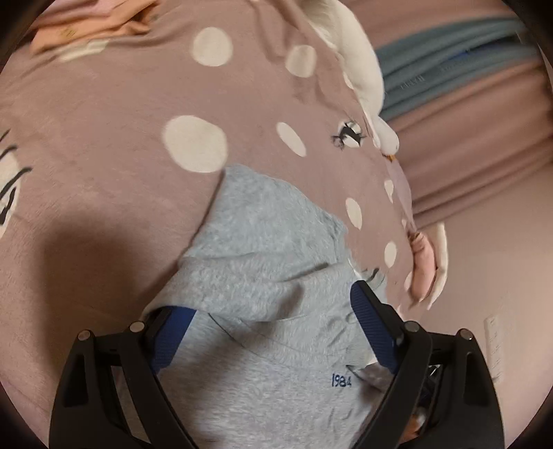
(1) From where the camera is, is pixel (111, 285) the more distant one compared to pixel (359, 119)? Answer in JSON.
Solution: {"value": false}
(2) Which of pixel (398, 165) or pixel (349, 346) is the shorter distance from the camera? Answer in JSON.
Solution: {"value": "pixel (349, 346)"}
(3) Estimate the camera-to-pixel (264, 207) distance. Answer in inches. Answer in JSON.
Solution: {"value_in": 7.4}
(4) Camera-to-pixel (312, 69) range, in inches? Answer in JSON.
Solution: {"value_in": 12.5}
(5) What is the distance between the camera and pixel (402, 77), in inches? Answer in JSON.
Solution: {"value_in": 30.2}
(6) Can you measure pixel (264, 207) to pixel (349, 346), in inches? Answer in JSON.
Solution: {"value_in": 7.2}
